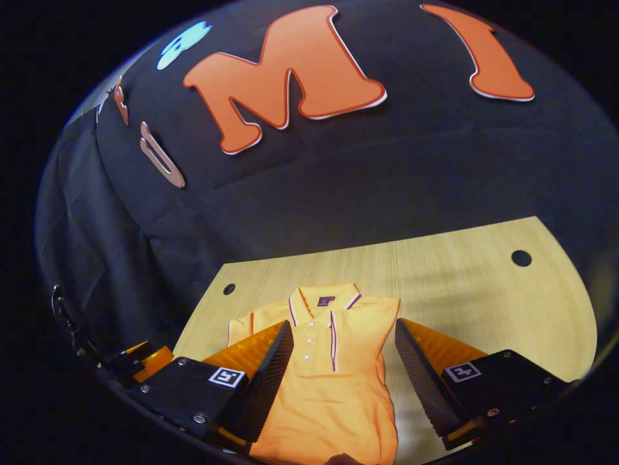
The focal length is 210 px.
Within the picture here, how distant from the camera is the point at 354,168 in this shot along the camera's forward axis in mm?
376

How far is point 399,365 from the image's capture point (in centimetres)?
24.4

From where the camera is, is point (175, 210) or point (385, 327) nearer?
point (385, 327)

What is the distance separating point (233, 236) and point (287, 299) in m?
0.308

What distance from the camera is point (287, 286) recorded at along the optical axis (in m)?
0.529

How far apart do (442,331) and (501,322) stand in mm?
115

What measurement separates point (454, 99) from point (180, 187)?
0.725 meters

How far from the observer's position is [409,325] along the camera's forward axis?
118 millimetres

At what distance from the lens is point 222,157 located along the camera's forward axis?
1.386ft

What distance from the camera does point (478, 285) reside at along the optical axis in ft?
0.945

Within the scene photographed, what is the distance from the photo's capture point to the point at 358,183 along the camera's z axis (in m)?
0.401

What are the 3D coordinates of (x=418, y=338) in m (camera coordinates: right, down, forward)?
(0.065, 0.074, 0.099)

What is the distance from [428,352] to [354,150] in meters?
0.363

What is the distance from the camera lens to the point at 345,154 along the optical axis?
14.08 inches

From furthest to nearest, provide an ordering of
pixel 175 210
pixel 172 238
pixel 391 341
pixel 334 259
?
pixel 172 238
pixel 175 210
pixel 334 259
pixel 391 341

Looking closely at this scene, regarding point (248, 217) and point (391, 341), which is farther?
point (248, 217)

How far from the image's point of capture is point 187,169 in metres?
0.477

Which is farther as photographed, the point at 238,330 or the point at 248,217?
the point at 248,217

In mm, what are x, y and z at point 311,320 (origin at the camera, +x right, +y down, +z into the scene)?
(0, 208, 397)

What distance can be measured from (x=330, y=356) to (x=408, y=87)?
53.8 centimetres

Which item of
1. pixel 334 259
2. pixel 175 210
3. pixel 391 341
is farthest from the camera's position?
pixel 175 210

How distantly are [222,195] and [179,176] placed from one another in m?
0.166

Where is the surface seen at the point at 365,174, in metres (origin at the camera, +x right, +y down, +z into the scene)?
(0.108, -0.131, 0.379)
